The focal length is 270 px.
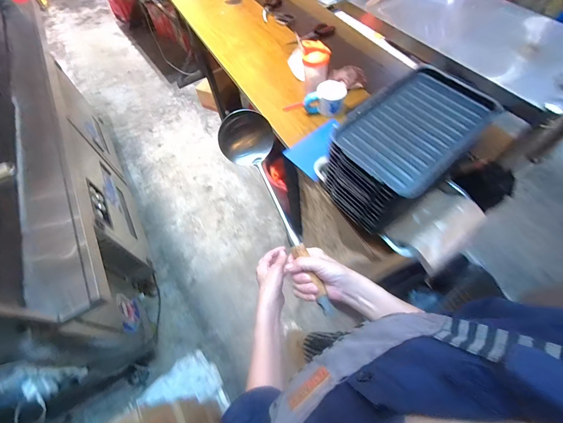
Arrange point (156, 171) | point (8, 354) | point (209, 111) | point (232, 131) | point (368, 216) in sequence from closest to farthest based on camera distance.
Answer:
point (232, 131), point (368, 216), point (8, 354), point (156, 171), point (209, 111)

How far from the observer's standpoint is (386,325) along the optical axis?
30.4 centimetres

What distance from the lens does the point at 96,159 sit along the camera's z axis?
119.4 centimetres

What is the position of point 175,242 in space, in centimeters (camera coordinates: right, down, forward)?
(-57.3, 16.6, 147.0)

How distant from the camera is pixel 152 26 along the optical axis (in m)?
2.13

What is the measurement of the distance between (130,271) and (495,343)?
1200mm

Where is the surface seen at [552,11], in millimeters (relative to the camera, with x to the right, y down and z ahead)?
(1186, -871, 1193)

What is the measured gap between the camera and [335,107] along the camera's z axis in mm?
855

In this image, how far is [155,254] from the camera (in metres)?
1.45

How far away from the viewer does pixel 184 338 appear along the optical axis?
1256 mm

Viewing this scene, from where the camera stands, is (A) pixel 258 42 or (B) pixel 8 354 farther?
(A) pixel 258 42

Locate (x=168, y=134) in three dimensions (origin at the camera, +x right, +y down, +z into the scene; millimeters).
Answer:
(-751, -515, 1819)

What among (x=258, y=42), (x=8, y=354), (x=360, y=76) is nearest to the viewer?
(x=8, y=354)

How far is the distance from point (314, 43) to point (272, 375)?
0.86 metres

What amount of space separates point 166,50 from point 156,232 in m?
1.65

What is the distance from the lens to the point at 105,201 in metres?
1.05

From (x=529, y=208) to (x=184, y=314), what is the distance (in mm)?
1725

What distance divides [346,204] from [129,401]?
48.51 inches

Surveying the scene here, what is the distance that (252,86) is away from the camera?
3.288ft

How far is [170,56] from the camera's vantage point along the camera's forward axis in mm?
2269

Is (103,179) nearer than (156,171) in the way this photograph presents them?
Yes

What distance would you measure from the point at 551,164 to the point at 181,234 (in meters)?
1.94

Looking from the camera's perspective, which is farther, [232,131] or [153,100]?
[153,100]
